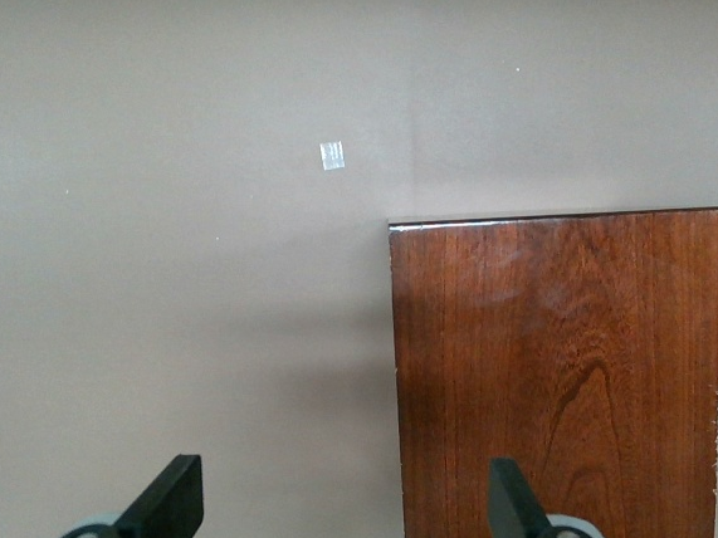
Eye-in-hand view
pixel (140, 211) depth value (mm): 583
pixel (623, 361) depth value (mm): 367
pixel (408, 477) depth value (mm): 384
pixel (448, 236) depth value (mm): 360
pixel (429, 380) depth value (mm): 374
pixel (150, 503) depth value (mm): 122
